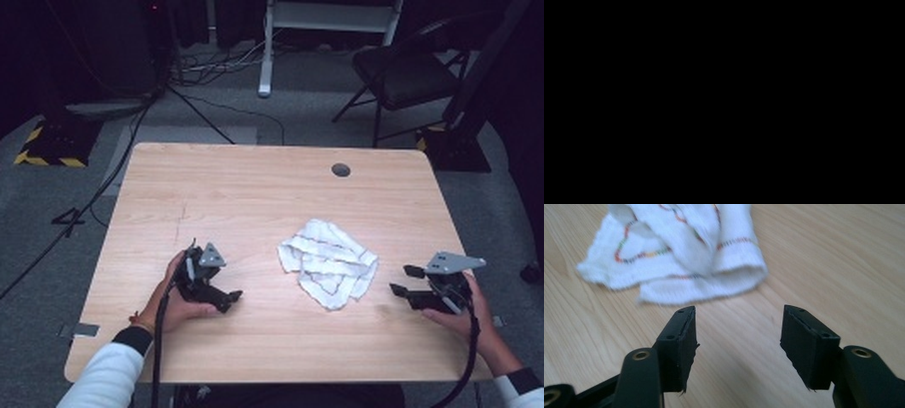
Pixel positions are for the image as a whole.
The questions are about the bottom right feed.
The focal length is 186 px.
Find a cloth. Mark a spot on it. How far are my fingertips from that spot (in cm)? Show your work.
Where the fingertips would meet: pixel (738, 316), depth ≈ 11.2 cm
Cloth: pixel (684, 255), depth ≈ 16.6 cm
Forward = object depth - fingertip depth = 16.6 - 11.2 = 5.4 cm
Right of the fingertips ≈ -4.4 cm
Down from the fingertips ≈ -5.2 cm
Total distance = √(forward² + right² + down²) = √(5.4² + (-4.4)² + (-5.2)²) = 8.7 cm
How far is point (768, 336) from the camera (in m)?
0.15
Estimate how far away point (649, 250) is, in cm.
18.0
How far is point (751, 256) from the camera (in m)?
0.17
